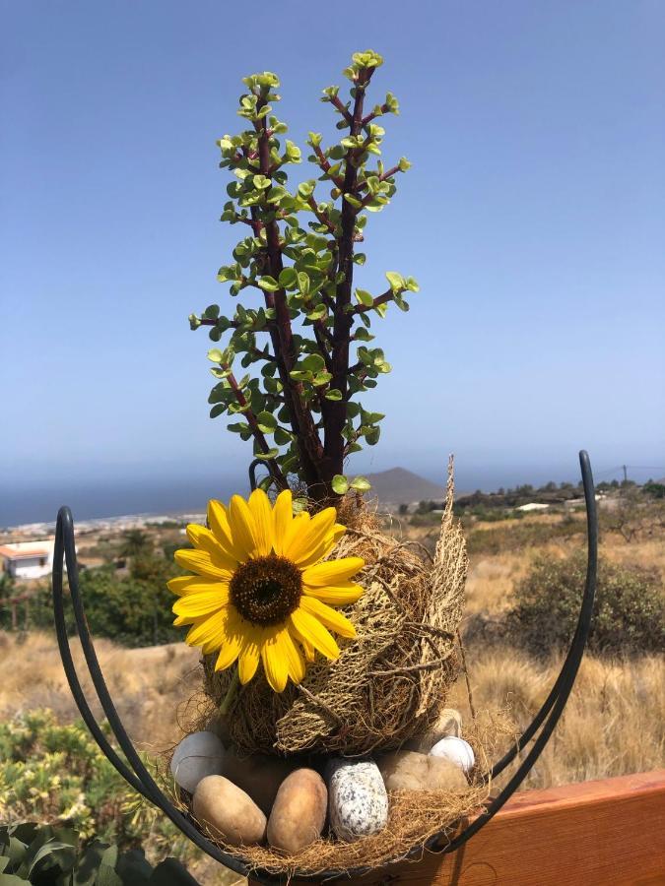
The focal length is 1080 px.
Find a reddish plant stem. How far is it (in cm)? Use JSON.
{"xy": [340, 307], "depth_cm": 67.8}
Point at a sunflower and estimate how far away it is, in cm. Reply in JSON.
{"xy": [265, 588], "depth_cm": 64.4}
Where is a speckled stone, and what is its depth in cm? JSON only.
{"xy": [356, 798], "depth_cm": 63.1}
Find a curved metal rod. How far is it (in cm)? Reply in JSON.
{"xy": [559, 686], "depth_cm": 67.4}
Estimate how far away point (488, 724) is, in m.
0.75
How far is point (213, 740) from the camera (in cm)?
69.3
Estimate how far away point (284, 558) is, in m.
0.64
